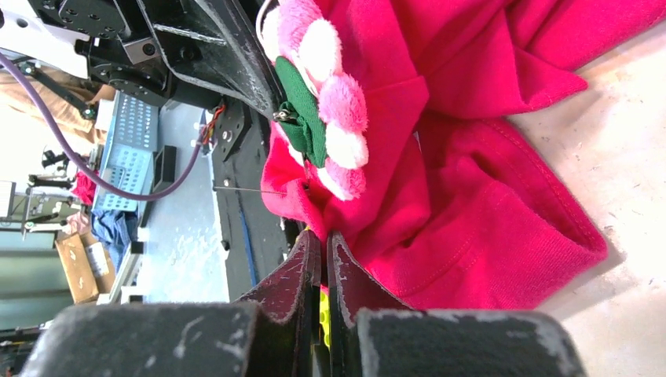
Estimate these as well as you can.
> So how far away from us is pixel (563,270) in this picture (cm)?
11.2 cm
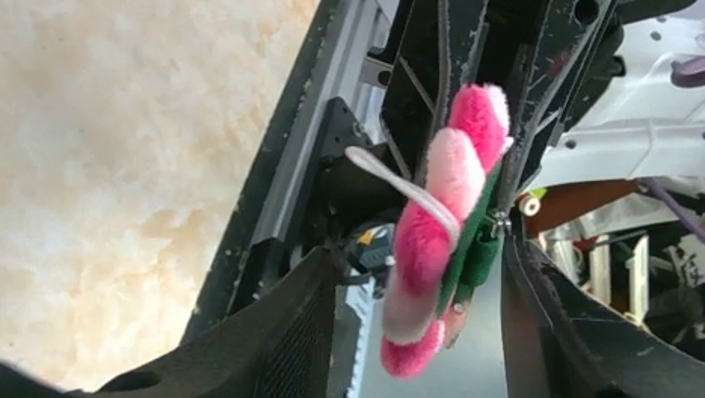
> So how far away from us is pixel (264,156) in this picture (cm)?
47.7 cm
